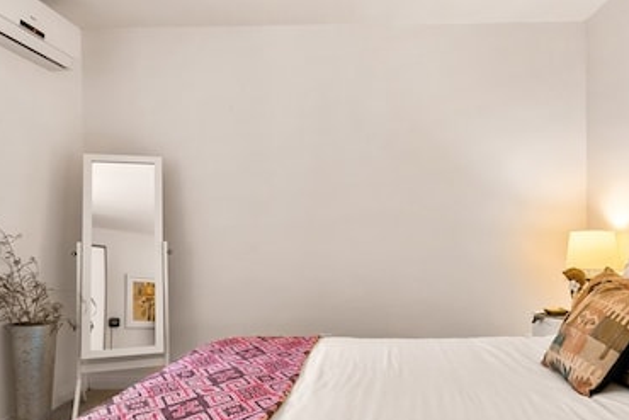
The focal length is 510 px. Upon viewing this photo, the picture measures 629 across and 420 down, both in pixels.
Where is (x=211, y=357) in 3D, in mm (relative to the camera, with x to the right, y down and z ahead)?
(-418, 619, 2121)

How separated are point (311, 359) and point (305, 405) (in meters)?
0.61

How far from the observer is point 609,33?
308 cm

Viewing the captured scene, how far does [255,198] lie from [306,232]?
0.43 metres

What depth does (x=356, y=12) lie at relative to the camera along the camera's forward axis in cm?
345

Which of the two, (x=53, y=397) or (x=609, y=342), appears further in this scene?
(x=53, y=397)

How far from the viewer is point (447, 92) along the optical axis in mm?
3532

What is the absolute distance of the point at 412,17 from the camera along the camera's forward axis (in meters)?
3.48

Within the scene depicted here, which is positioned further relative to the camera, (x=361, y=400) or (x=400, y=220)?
(x=400, y=220)

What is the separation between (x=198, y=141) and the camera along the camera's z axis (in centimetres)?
376

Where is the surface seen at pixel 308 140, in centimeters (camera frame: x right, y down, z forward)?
(-2, -48, 365)

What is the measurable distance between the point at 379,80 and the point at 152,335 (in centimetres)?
234

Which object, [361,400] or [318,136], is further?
[318,136]

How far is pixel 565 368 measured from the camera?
165 cm

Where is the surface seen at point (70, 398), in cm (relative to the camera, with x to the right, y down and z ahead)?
(-165, 130, 358)

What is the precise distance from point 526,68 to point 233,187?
2.21 meters

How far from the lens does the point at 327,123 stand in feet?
11.9

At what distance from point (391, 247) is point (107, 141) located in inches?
84.7

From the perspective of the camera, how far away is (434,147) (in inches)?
139

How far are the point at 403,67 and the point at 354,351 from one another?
2.18 meters

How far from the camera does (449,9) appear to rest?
333 centimetres
